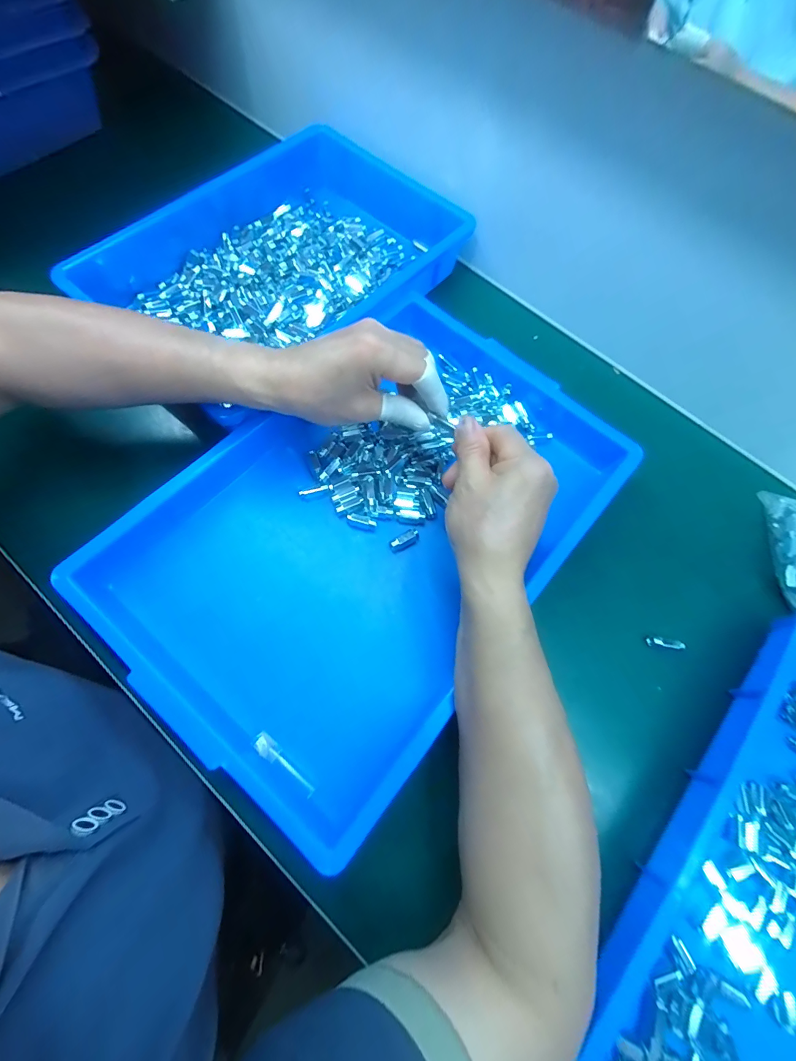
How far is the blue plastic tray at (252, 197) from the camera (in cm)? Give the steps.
Endpoints: (51, 278), (473, 220)
Real size ≈ 46.4 cm
Apparent size = √((473 − 51)² + (278 − 220)²) = 426 px
Focal length ≈ 420 px
Distance = focal length × real size / apparent size = 420 × 46.4 / 426 = 45.7 cm
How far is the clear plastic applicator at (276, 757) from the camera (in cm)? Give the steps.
Endpoints: (256, 736), (309, 795)
Real size ≈ 5.7 cm
Apparent size = √((309 − 256)² + (795 − 736)²) = 79 px
Distance = focal length × real size / apparent size = 420 × 5.7 / 79 = 30.3 cm
